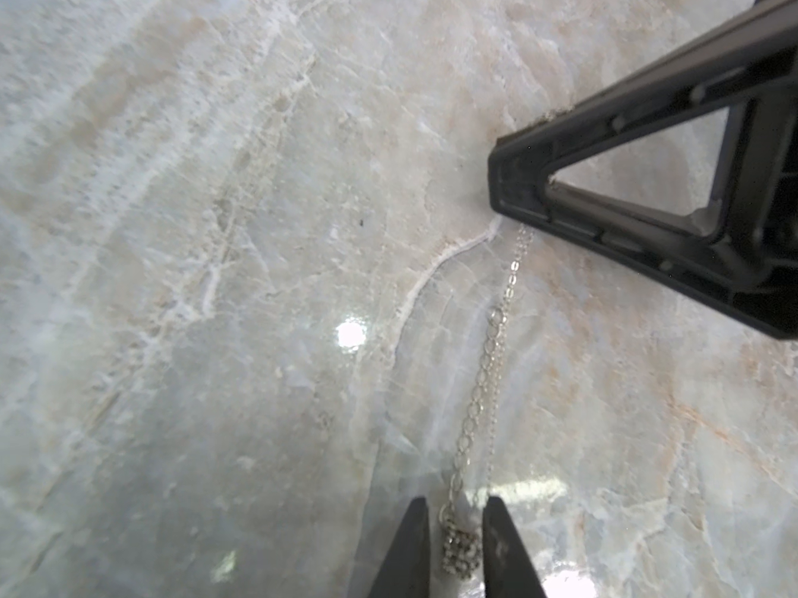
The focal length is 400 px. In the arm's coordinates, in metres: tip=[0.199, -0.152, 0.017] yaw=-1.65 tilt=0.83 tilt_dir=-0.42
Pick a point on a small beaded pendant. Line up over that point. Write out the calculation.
Small beaded pendant: pixel (461, 551)
Spot straight below the gripper: (450, 505)
Error right in the picture ≈ 0.003 m
Error up in the picture ≈ -0.010 m
Picture right, in the arm's axes = (cos(yaw), sin(yaw)) = (cos(-1.65), sin(-1.65)) = (-0.079, -0.997)
Picture up, in the arm's axes = (-sin(yaw), cos(yaw)) = (0.997, -0.079)
Move = error right × picture right + error up × picture up = 0.003 × (-0.079, -0.997) + (-0.010) × (0.997, -0.079) = (-0.010, -0.002) m
Goal = tip + move = (0.199, -0.152) + (-0.010, -0.002) = (0.189, -0.154) m
Distance to move = √((-0.010)² + (-0.002)²) = 0.010 m
Lined up before moving (within 0.02 m)? 0.010 < 0.02, so yes
